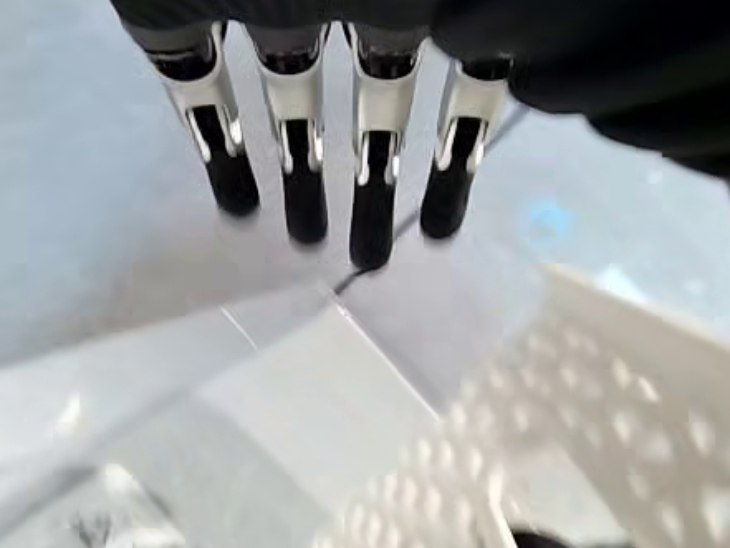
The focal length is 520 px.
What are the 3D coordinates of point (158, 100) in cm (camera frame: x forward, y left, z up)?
(55.4, 22.4, 18.8)

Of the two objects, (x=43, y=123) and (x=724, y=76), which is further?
(x=43, y=123)

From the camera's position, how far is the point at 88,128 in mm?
564

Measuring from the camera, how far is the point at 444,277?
1.775 feet

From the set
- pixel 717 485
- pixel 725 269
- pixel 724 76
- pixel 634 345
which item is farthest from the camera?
pixel 725 269

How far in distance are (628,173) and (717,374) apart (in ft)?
1.46

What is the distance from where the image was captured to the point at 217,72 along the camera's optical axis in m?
0.13

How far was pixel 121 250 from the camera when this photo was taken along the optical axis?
569 millimetres

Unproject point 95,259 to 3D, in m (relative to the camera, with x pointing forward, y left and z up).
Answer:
(0.572, 0.301, 0.017)

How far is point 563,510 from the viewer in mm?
155

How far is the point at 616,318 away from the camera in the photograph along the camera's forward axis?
152mm

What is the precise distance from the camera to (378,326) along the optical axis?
1.808 feet

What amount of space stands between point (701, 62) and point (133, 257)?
0.58 meters

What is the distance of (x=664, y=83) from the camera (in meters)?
0.07

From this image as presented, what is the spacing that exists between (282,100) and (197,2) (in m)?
0.08

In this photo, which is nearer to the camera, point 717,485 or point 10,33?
point 717,485

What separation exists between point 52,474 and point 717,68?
0.21 m

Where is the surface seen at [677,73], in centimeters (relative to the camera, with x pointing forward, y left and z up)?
(7.1, -4.2, 2.7)

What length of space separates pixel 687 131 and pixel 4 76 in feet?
2.28

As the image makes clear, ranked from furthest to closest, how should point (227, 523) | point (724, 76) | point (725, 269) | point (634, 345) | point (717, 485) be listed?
point (725, 269)
point (227, 523)
point (634, 345)
point (717, 485)
point (724, 76)

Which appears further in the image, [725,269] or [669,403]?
[725,269]

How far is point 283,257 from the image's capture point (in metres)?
0.55

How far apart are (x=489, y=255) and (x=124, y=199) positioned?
398 millimetres
